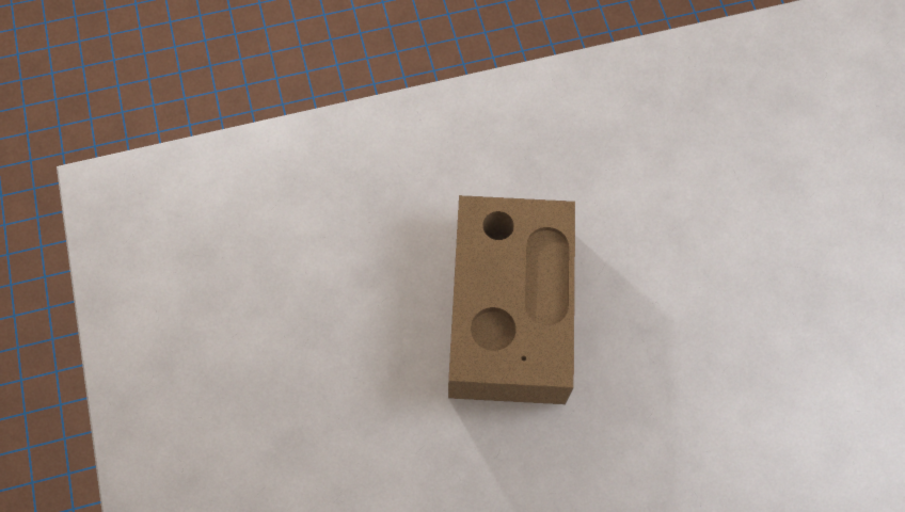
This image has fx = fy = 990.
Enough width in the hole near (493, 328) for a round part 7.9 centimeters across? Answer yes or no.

no

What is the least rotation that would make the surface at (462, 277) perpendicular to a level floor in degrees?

90

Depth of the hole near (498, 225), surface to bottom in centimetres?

5.9

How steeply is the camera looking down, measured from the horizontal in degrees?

69

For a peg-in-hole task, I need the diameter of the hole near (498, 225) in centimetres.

3.0

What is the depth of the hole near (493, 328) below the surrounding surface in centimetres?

1.3

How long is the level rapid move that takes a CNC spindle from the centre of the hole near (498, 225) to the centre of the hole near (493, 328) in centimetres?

10.3

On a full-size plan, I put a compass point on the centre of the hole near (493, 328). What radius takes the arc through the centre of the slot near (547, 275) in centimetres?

7.3

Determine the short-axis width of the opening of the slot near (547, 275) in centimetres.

4.0

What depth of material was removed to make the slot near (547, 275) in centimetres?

0.8

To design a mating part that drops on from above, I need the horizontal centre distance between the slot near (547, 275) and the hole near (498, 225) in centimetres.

6.7

